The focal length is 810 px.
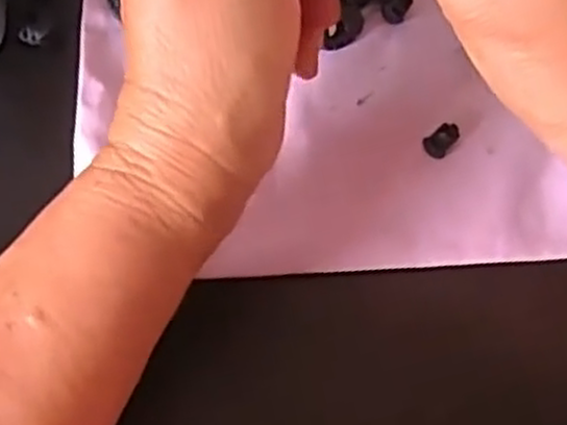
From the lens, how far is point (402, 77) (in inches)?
13.30

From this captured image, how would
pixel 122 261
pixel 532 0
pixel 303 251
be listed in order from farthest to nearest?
pixel 303 251, pixel 122 261, pixel 532 0

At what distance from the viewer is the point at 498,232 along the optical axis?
0.309m

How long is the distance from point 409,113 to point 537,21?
119 mm

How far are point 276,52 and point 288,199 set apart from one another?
91 mm

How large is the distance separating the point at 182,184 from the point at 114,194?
0.79 inches

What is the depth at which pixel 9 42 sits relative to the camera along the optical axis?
1.138 feet

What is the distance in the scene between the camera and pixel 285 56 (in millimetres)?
246

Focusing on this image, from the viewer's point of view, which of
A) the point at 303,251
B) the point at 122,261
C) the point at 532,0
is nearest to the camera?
the point at 532,0

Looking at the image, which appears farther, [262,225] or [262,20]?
[262,225]

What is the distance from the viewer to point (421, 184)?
12.68 inches

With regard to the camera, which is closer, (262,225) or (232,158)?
(232,158)

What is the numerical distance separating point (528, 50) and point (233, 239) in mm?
135

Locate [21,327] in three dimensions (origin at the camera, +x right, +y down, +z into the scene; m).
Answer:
(-0.074, 0.033, 0.230)

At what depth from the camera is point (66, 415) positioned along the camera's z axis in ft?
0.765

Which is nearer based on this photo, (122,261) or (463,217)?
(122,261)

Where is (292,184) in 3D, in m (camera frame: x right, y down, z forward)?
(0.004, -0.011, 0.323)

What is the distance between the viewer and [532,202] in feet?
1.030

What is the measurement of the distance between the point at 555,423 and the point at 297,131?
0.332 metres

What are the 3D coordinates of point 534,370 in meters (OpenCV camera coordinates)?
(0.171, 0.108, 0.550)

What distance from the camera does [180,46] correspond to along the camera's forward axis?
0.232m

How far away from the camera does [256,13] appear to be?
23.0 centimetres

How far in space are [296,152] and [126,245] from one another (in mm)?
112
